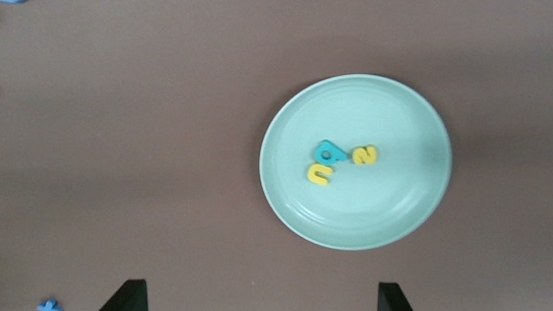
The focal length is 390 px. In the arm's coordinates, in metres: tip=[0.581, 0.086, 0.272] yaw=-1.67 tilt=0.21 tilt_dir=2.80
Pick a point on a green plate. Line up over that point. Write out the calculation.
Green plate: pixel (391, 197)
Going straight down, the gripper lands at: (291, 125)
Error right in the picture ≈ 0.111 m
Error up in the picture ≈ -0.086 m
Picture right, in the arm's axes = (cos(yaw), sin(yaw)) = (cos(-1.67), sin(-1.67)) = (-0.099, -0.995)
Picture up, in the arm's axes = (-sin(yaw), cos(yaw)) = (0.995, -0.099)
Move = error right × picture right + error up × picture up = 0.111 × (-0.099, -0.995) + (-0.086) × (0.995, -0.099) = (-0.097, -0.102) m
New position = tip + move = (0.581, 0.086) + (-0.097, -0.102) = (0.484, -0.016) m
Distance to move = √((-0.097)² + (-0.102)²) = 0.141 m
Lined up before the move (within 0.02 m)? 0.141 ≥ 0.02, so no
